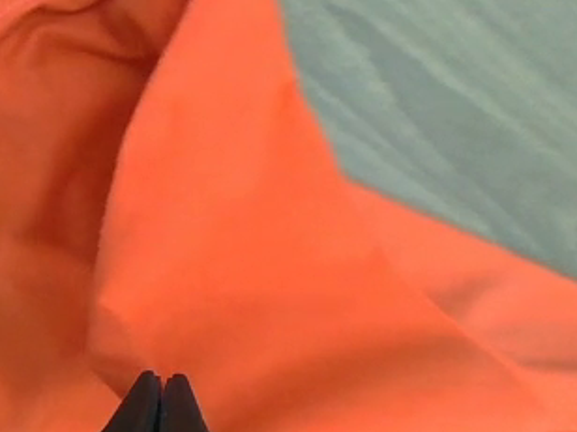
(1) How far is pixel (534, 187) from me, looking through this camera in millimetres? Reply in plain English.
Solution: Relative to the camera, pixel (534, 187) sits at a depth of 376 millimetres.
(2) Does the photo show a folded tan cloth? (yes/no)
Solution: No.
(3) At which pixel can you see the cloth, and how far away, in millimetres?
Solution: (225, 255), 262 millimetres
